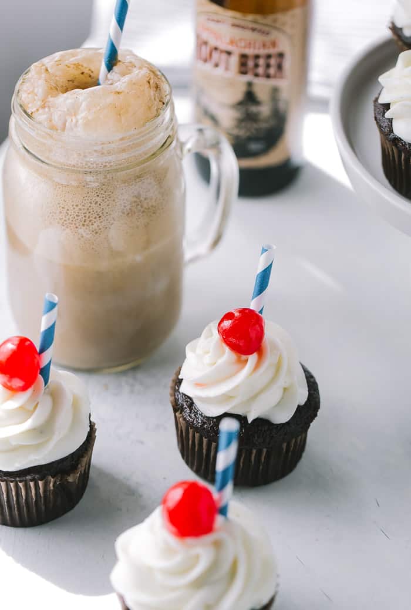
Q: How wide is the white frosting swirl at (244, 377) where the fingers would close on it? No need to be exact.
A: roughly 57 mm
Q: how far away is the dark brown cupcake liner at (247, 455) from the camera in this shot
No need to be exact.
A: roughly 633 mm
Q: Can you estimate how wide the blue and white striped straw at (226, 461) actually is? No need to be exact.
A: roughly 7 mm
